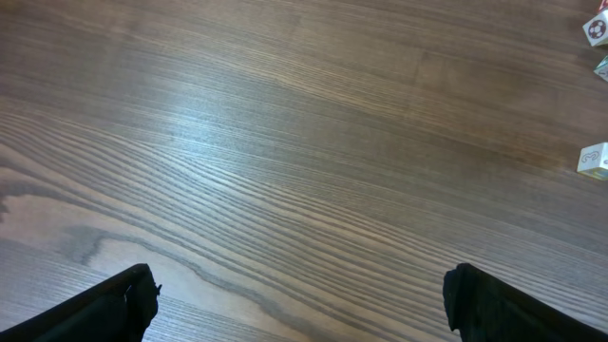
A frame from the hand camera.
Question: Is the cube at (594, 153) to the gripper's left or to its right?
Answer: right

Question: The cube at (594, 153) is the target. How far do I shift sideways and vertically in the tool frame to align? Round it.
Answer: 33 centimeters to the right / 6 centimeters down

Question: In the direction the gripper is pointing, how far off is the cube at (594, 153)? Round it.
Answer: approximately 25 centimeters

